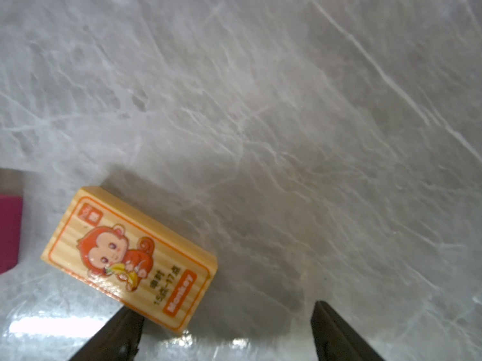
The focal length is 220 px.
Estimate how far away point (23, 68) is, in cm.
9.0
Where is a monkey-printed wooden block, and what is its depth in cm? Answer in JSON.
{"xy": [114, 248], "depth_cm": 8.3}
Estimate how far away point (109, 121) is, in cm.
9.4
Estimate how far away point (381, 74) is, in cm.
10.6
